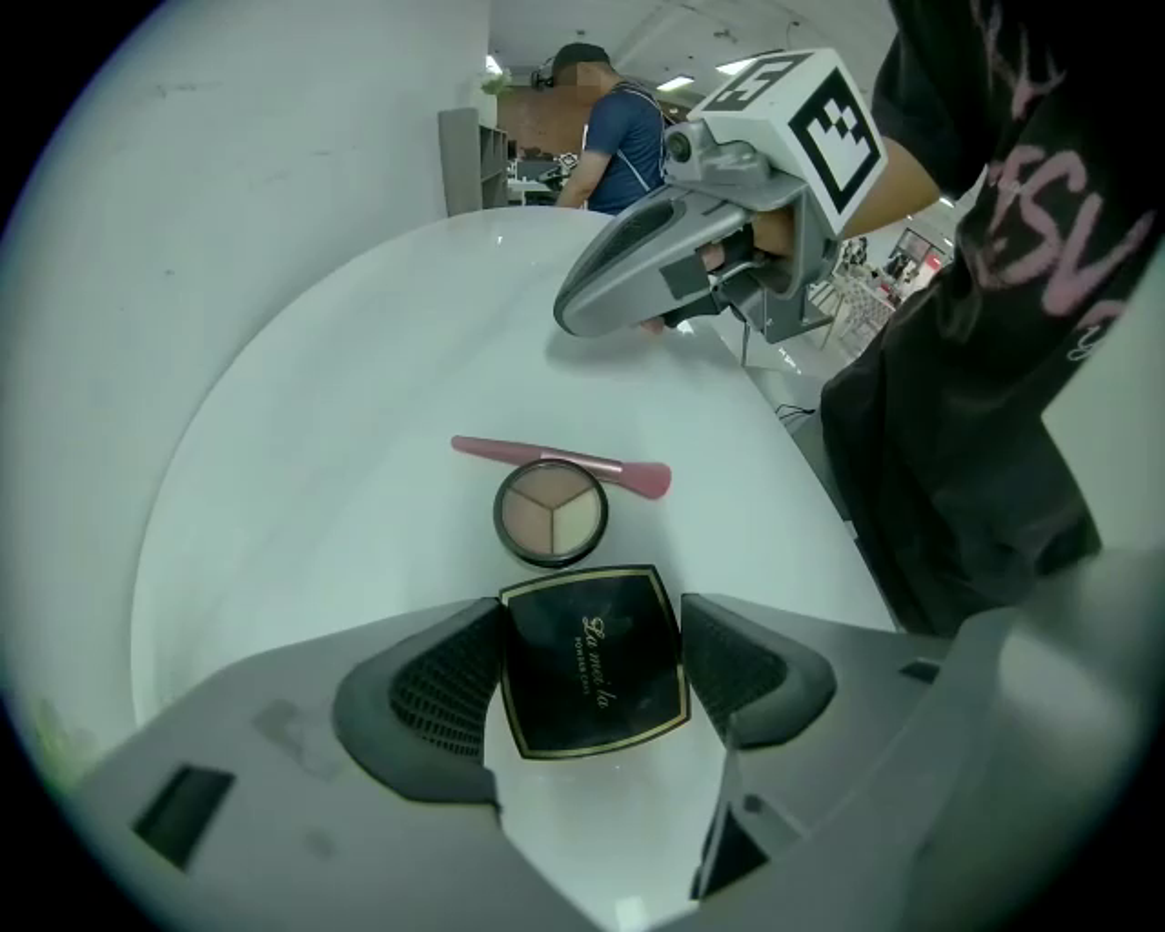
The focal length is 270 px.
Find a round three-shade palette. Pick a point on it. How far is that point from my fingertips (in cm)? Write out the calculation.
Where the fingertips would meet: pixel (605, 591), depth ≈ 11.0 cm
Round three-shade palette: pixel (552, 512), depth ≈ 11.3 cm
Ahead = object depth - fingertip depth = 11.3 - 11.0 = 0.3 cm
Right of the fingertips ≈ -2.2 cm
Down from the fingertips ≈ -3.4 cm
Straight-line distance = √(ahead² + right² + down²) = √(0.3² + (-2.2)² + (-3.4)²) = 4.1 cm
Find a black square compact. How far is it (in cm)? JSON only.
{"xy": [594, 658], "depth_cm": 8.2}
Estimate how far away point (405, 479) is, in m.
0.128
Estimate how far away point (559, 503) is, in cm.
11.5
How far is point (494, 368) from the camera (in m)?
0.176
